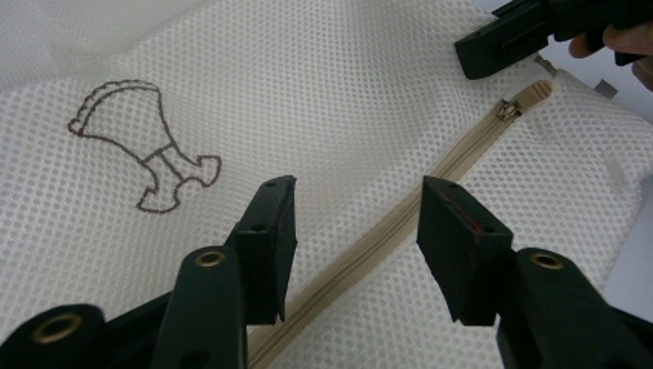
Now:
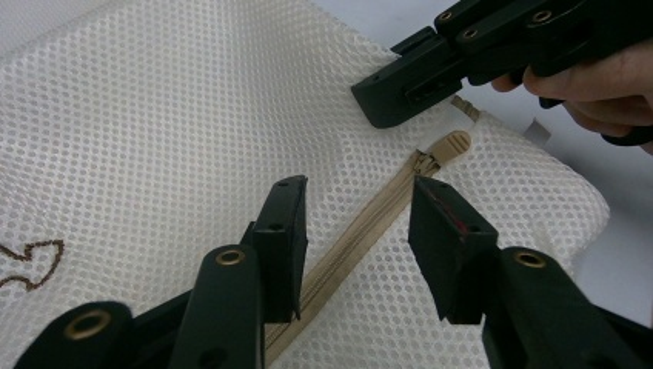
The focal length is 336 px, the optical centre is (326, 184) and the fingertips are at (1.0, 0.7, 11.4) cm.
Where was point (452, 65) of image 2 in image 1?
[542, 23]
